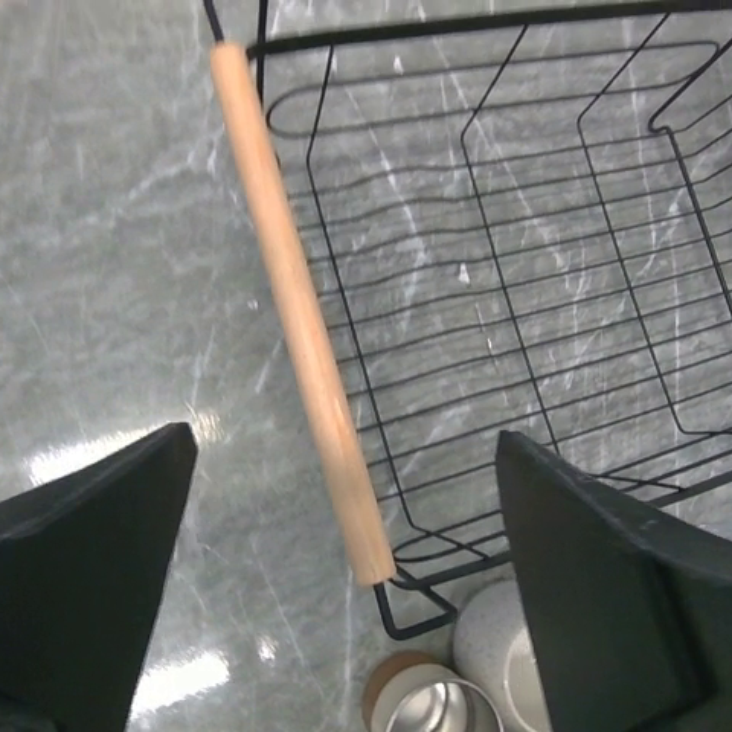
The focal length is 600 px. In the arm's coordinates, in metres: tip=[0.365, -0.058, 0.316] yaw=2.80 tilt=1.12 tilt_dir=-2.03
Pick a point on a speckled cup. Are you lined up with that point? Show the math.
Speckled cup: at (493, 641)
Spot straight below the gripper: (263, 482)
Offset right in the image ≈ 0.148 m
Offset up in the image ≈ -0.101 m
Image right, in the arm's axes = (cos(yaw), sin(yaw)) = (cos(2.80), sin(2.80)) = (-0.942, 0.335)
Image up, in the arm's axes = (-sin(yaw), cos(yaw)) = (-0.335, -0.942)
Move = offset right · image right + offset up · image up = 0.148 · (-0.942, 0.335) + (-0.101) · (-0.335, -0.942) = (-0.106, 0.145) m
New position = tip + move = (0.365, -0.058) + (-0.106, 0.145) = (0.259, 0.087) m
Length of the move = √((-0.106)² + 0.145²) = 0.180 m
Lined up (within 0.02 m)? 0.180 ≥ 0.02, so no
